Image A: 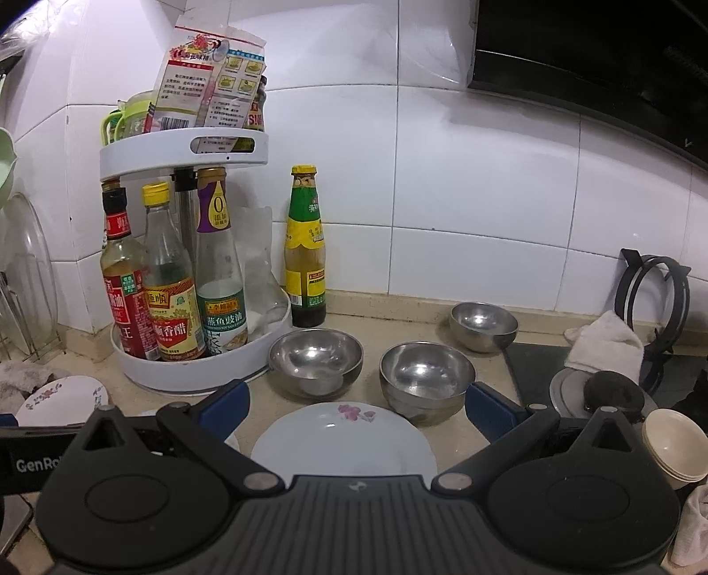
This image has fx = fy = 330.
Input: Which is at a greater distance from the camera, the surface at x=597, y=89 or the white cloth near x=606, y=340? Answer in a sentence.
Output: That's the white cloth near x=606, y=340.
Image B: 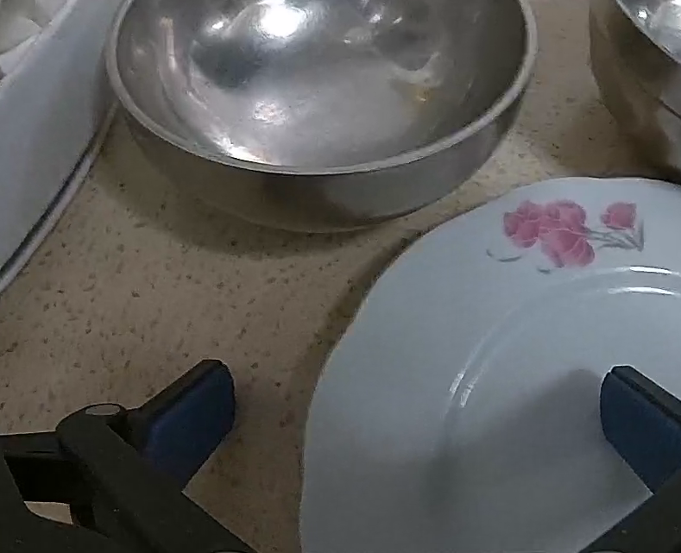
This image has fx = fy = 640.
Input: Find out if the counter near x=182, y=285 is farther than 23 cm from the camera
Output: No.
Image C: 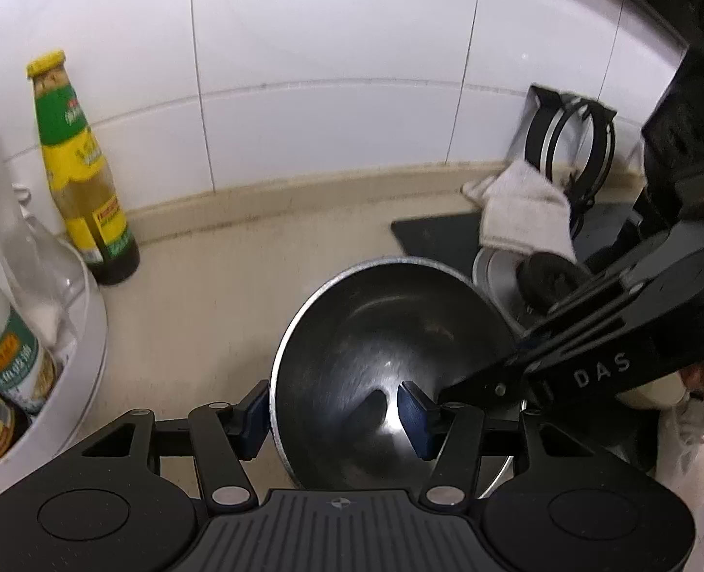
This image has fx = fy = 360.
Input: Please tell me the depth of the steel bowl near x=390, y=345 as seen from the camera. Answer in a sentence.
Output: The depth is 16.5 cm.
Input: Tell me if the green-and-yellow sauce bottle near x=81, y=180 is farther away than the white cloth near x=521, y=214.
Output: No.
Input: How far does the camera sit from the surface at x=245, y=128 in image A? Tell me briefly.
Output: Maybe 34.2 cm.
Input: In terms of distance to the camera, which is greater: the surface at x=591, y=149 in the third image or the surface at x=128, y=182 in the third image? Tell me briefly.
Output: The surface at x=591, y=149 in the third image, by depth.
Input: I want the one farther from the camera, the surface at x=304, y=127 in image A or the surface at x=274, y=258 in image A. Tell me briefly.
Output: Probably the surface at x=274, y=258 in image A.
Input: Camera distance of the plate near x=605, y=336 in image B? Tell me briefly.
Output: About 16.0 cm from the camera.
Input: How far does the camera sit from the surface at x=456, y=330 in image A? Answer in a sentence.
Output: It's 48.9 cm away.
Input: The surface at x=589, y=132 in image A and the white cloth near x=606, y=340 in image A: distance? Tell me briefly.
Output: Around 36.9 cm, point to point.
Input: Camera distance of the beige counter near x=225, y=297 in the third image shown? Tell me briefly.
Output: Approximately 35.5 cm.
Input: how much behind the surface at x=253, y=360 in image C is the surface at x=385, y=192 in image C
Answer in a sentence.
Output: It's 18.2 cm deeper.
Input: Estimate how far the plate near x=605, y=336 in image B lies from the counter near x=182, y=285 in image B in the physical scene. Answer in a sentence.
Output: It's about 11.7 cm.
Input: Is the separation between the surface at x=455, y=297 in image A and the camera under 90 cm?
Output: Yes.
